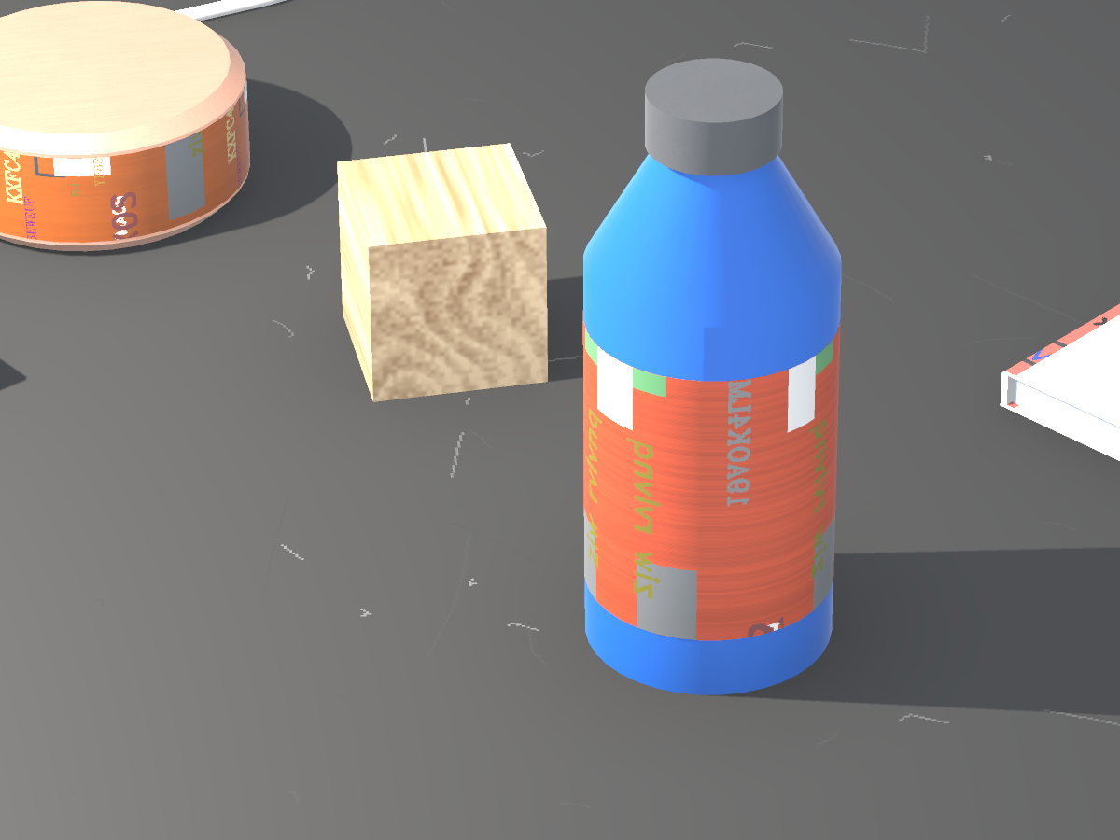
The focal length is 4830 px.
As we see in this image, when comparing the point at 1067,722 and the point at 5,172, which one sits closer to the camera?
the point at 1067,722

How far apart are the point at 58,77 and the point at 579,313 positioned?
157 millimetres

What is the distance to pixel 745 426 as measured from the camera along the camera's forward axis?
1.059m

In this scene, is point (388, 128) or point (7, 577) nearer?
point (7, 577)

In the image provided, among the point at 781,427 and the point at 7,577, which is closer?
the point at 781,427

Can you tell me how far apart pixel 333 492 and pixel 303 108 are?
0.653ft

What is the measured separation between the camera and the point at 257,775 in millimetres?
1071

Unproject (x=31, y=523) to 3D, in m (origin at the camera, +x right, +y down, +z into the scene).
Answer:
(-0.127, 0.025, 1.160)

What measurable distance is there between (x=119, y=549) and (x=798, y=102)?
283mm

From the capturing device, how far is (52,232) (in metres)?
1.265

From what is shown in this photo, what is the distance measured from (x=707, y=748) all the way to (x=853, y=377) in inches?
6.49

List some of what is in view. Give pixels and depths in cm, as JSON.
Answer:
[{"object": "bottle", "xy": [710, 398], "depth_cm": 105.5}]

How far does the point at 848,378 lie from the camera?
1.214 metres

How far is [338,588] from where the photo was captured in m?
1.135

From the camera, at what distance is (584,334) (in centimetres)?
107.4

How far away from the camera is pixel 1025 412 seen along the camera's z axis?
1.198 m

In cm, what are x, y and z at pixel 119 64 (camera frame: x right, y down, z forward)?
(-11.8, -9.5, 128.7)

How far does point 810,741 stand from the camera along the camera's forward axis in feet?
3.545
